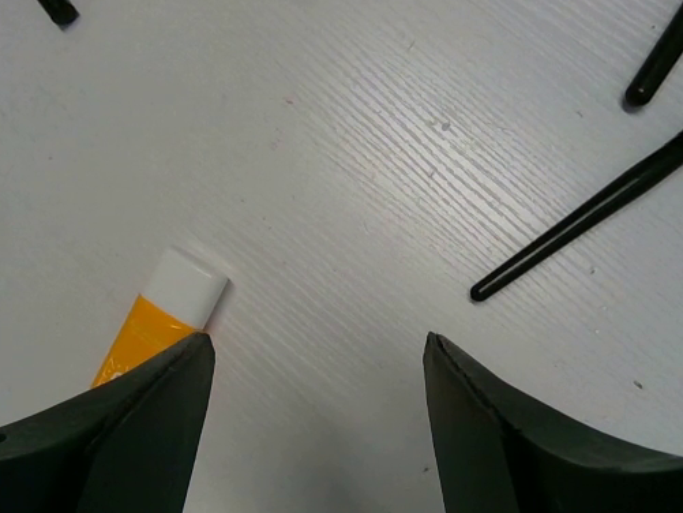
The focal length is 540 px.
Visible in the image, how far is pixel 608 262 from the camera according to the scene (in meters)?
0.227

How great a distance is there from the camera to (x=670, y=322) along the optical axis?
0.726 feet

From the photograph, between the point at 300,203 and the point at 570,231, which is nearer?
the point at 570,231

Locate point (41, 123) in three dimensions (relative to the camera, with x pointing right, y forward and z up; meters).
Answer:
(-0.159, 0.285, 0.070)

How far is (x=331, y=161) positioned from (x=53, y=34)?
168 millimetres

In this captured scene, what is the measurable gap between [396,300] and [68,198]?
0.178 metres

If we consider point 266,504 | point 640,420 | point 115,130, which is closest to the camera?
point 640,420

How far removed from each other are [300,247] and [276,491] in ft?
0.382

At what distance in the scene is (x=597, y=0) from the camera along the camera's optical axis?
23.6 cm

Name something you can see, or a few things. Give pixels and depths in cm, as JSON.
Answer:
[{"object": "tube", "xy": [152, 332], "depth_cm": 24.5}]

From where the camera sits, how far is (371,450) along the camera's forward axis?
240 millimetres

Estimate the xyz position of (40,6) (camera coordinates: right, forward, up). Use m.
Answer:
(-0.161, 0.290, 0.133)

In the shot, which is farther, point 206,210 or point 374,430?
point 206,210

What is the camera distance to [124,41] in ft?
0.913

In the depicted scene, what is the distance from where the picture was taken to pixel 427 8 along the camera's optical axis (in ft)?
0.821

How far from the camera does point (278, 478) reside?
24.7 centimetres

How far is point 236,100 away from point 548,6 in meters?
0.149

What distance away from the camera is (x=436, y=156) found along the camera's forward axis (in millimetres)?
244
